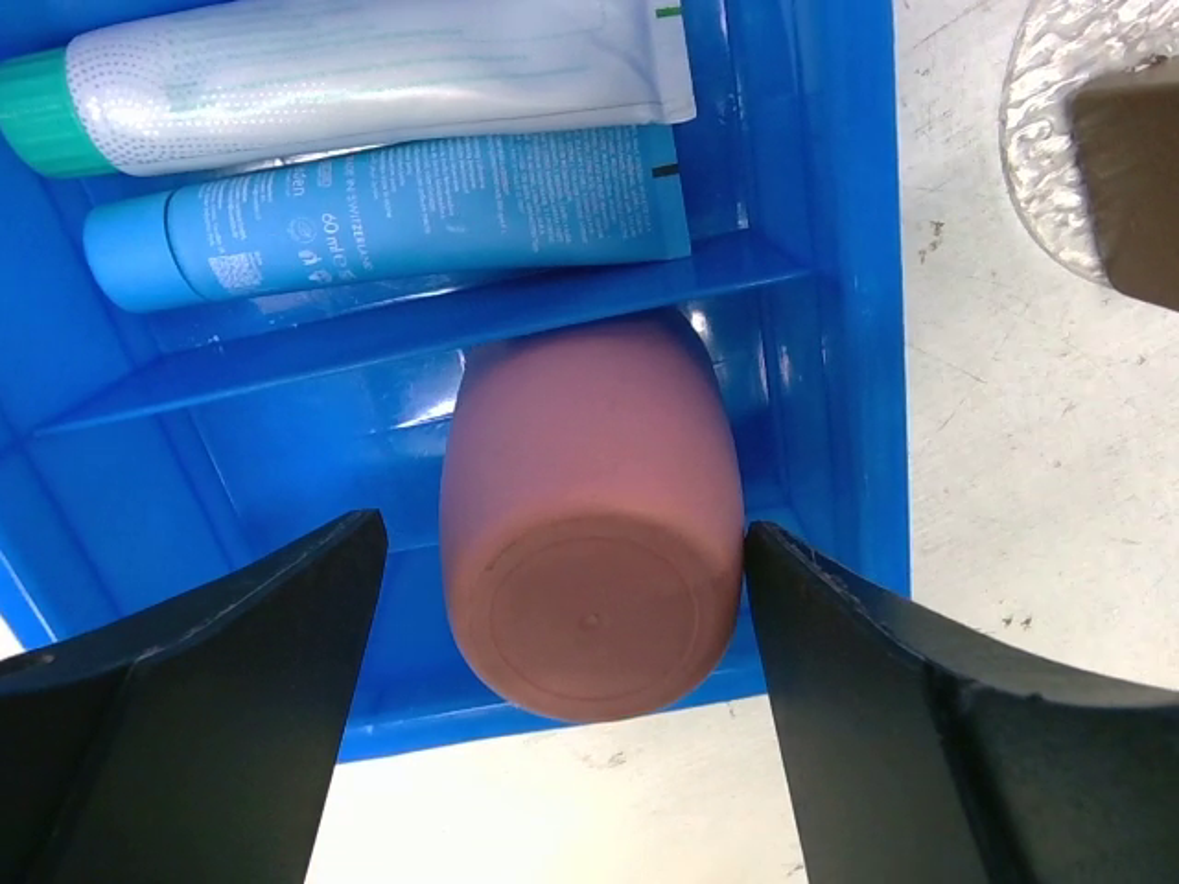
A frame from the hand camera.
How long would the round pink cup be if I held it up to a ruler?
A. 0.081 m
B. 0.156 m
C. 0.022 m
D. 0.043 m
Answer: A. 0.081 m
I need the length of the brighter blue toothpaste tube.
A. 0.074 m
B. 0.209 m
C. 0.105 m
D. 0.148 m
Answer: D. 0.148 m
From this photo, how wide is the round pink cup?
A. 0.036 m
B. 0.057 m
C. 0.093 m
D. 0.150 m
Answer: B. 0.057 m
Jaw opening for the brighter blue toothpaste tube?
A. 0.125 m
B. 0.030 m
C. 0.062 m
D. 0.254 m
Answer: B. 0.030 m
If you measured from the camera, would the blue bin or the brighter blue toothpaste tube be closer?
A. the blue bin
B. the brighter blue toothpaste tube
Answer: B. the brighter blue toothpaste tube
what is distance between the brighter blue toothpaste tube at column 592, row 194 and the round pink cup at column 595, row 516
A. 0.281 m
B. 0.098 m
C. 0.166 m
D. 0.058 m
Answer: B. 0.098 m
